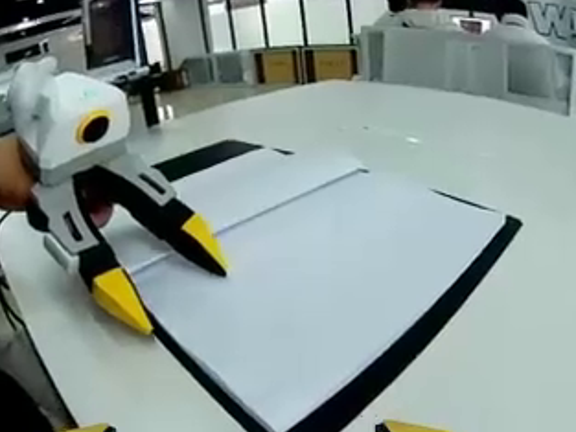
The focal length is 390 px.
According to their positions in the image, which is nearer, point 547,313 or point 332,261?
point 547,313

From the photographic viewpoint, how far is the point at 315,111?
84.1 centimetres

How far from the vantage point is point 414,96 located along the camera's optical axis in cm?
98.0

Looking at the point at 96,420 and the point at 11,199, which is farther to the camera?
the point at 11,199

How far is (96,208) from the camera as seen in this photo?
0.289 m

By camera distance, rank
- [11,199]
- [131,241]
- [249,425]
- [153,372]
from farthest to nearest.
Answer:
[131,241] → [11,199] → [153,372] → [249,425]

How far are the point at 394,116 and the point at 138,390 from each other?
2.300 feet

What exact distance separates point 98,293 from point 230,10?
6.429 meters

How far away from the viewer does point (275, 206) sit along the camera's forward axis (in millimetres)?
386

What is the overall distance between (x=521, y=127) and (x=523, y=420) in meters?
0.705

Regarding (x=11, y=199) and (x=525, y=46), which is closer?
(x=11, y=199)

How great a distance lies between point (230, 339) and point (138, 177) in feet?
0.471

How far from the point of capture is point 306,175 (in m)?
0.451

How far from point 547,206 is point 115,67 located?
820 mm

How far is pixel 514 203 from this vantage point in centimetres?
37.4

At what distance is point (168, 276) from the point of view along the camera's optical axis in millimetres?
287

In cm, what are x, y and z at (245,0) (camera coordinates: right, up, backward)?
(-57.4, 346.6, -550.4)

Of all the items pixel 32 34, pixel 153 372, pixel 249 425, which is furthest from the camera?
pixel 32 34

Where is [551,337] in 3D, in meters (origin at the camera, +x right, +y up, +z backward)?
(0.174, -0.071, -0.201)

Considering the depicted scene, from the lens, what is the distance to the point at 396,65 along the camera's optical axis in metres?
1.266

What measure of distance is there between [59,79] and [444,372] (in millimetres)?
300

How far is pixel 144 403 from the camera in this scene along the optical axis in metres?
0.184

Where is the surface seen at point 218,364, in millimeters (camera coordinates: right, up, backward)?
(-39, -84, -205)
